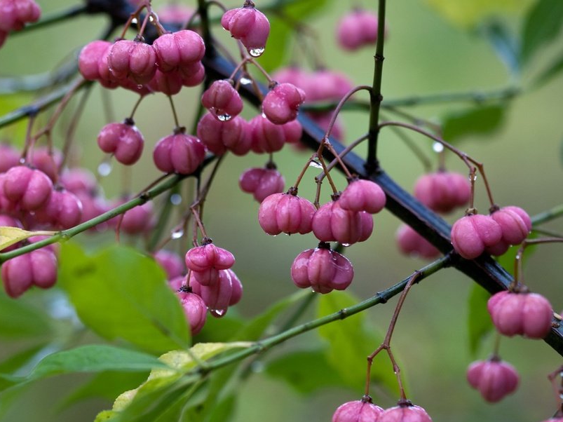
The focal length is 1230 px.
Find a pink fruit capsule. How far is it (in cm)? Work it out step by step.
Location: (322, 270)
Edge pixels: (292, 267), (354, 273)
Apparent size = sqrt((354 - 292)^2 + (273 - 267)^2) = 62 px
Actual size: about 1.4 cm
Depth = focal length * actual size / apparent size = 1230 * 1.4 / 62 = 27.8 cm
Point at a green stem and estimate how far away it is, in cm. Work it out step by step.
Location: (327, 319)
Edge pixels: (200, 369), (449, 264)
Apparent size = sqrt((449 - 200)^2 + (369 - 264)^2) = 270 px
Actual size: about 5.9 cm
Depth = focal length * actual size / apparent size = 1230 * 5.9 / 270 = 26.9 cm
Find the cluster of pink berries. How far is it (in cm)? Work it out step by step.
Location: (325, 228)
Edge pixels: (290, 270), (384, 193)
Apparent size = sqrt((384 - 290)^2 + (270 - 193)^2) = 122 px
Actual size: about 2.8 cm
Depth = focal length * actual size / apparent size = 1230 * 2.8 / 122 = 28.2 cm
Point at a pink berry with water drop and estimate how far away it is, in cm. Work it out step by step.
Location: (286, 214)
Edge pixels: (258, 214), (313, 214)
Apparent size = 313 - 258 = 55 px
Actual size: about 1.3 cm
Depth = focal length * actual size / apparent size = 1230 * 1.3 / 55 = 29.1 cm
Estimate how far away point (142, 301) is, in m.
0.255
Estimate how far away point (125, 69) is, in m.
0.286
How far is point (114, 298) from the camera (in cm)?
25.4
